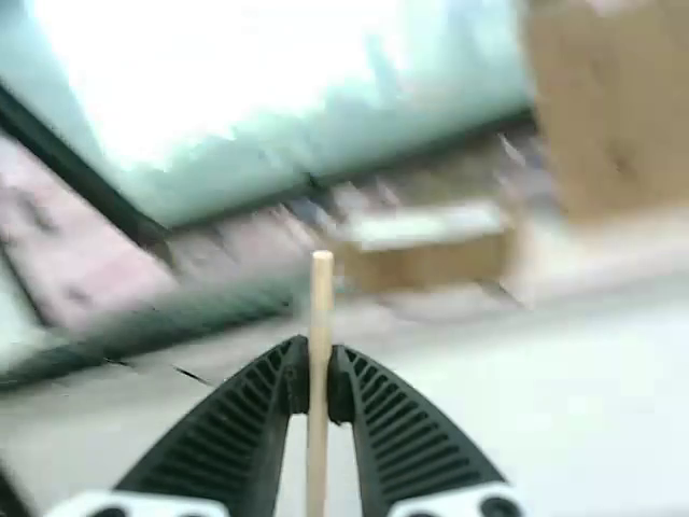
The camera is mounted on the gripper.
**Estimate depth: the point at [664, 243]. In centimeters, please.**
36.0 centimeters

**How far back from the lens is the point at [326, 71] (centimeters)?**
49.5 centimeters

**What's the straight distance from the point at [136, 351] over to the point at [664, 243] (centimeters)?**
46.3 centimeters

